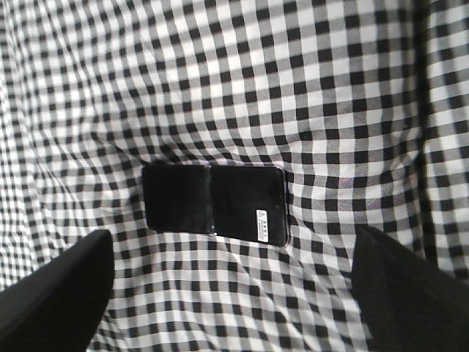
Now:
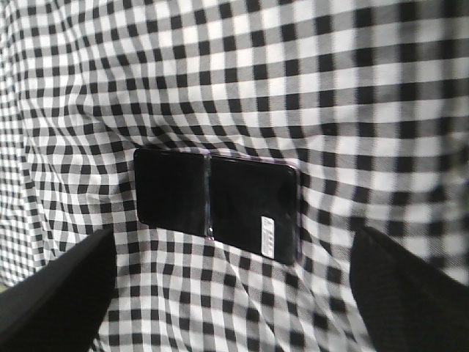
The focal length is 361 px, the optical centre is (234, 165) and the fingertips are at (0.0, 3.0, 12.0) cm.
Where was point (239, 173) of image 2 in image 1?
[235, 177]
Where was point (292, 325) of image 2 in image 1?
[287, 292]
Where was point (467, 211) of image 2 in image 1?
[409, 187]
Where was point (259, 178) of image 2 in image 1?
[252, 179]
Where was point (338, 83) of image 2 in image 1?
[310, 102]
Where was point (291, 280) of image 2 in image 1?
[283, 257]
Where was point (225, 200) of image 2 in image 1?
[225, 200]
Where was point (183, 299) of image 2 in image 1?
[194, 287]
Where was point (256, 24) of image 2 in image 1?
[245, 62]
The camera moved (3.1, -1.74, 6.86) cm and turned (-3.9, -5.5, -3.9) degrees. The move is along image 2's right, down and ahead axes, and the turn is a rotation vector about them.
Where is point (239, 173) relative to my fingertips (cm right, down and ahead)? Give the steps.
Match in image 1: (235, 177)
Lens distortion: small
With the camera's turn undone = (235, 177) rotated by (3.9, 5.5, 3.9) degrees = (270, 154)
Shift in x = 270 - 239 = 31 px
Pixels from centre = 270 - 234 = 36 px
Depth = (focal length · move right - pixels from centre · move ahead) / shift = (361 · 3.1 - 36 · 6.86) / 31 = (1119.1 - 246.96) / 31 = 872.14 / 31 = 28.1 cm
Right of the camera = (x - centre x) · depth / focal length = (239 - 234) · 28.1 / 361 = 0.4 cm
Down from the camera = (y - centre y) · depth / focal length = (173 - 165) · 28.1 / 361 = 0.6 cm
Offset = (right, down, depth) - fingertips = (0.4, 0.6, 28.1) - (0.0, 3.0, 12.0) = (0.4, -2.4, 16.1) cm
Would closing now pinch that exact spot? no
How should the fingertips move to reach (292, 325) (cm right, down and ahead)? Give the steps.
Match in image 1: (287, 292)
Lens distortion: small
With the camera's turn undone = (287, 292) rotated by (3.9, 5.5, 3.9) degrees = (313, 271)
Shift in y = 271 - 325 = -54 px
Pixels from centre = 271 - 165 = 106 px
Depth = (focal length · move down - pixels from centre · move ahead) / shift = (361 · (-1.74) - 106 · 6.86) / (-54) = (-628.14 - 727.16) / (-54) = -1355.3 / (-54) = 25.1 cm
Right of the camera = (x - centre x) · depth / focal length = (292 - 234) · 25.1 / 361 = 4.0 cm
Down from the camera = (y - centre y) · depth / focal length = (325 - 165) · 25.1 / 361 = 11.1 cm
Offset = (right, down, depth) - fingertips = (4.0, 11.1, 25.1) - (0.0, 3.0, 12.0) = (4.0, 8.1, 13.1) cm
Would closing now pinch that exact spot? no
